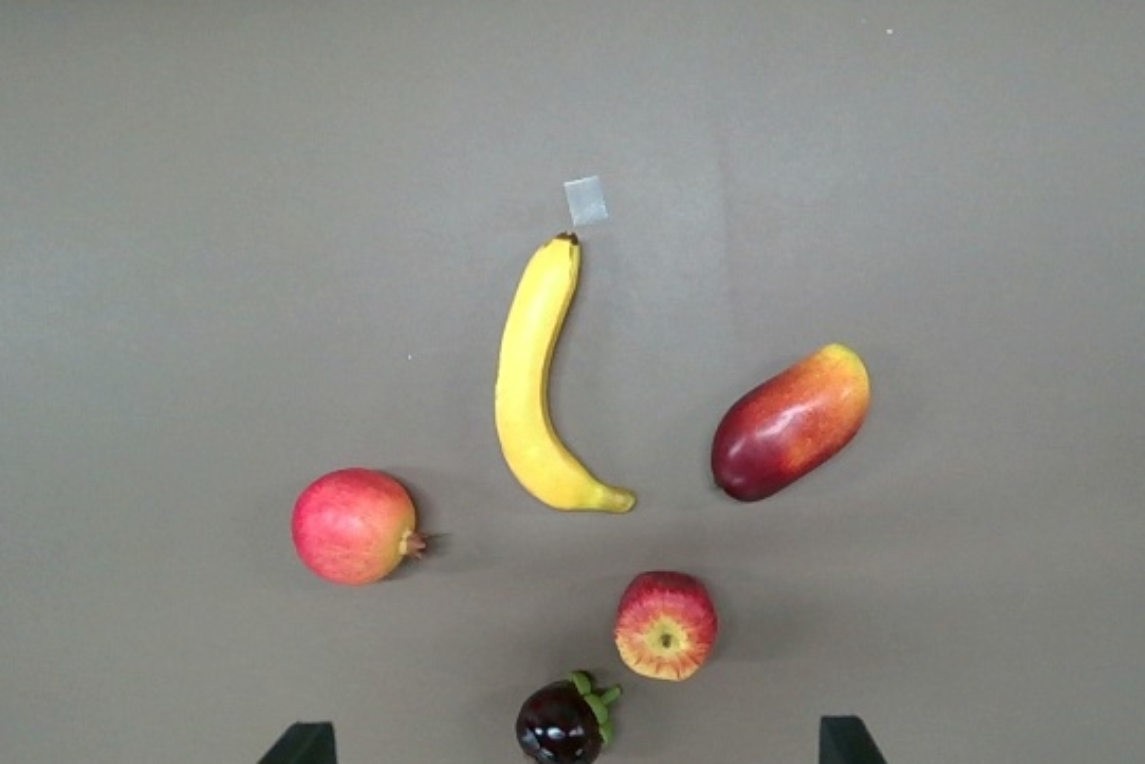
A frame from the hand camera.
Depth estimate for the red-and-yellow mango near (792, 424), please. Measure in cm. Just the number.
50.8
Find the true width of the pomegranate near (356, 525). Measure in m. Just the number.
0.079
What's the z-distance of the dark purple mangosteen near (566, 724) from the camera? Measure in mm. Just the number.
545
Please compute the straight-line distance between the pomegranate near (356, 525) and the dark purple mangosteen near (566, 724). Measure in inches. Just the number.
7.5
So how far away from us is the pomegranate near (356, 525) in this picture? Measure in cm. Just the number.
52.3
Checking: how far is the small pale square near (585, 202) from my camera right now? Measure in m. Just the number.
0.554
